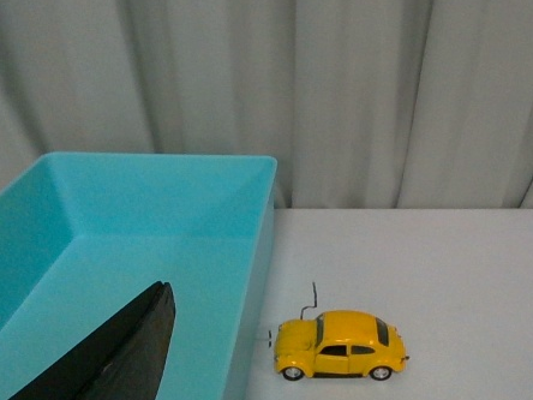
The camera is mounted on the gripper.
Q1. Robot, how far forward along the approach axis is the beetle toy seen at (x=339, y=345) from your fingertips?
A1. 0.176 meters

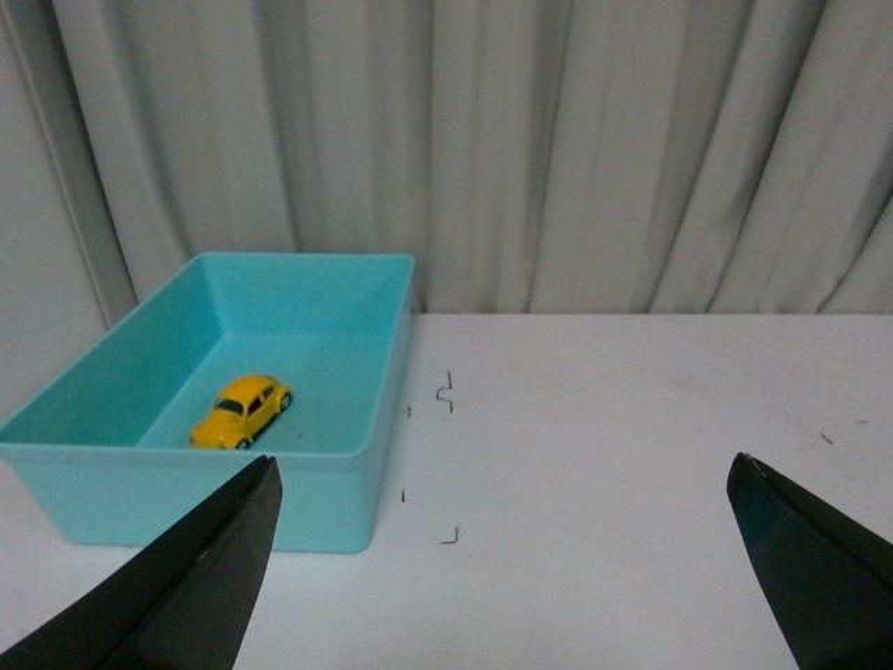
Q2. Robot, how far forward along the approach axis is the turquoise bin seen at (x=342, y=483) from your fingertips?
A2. 0.171 meters

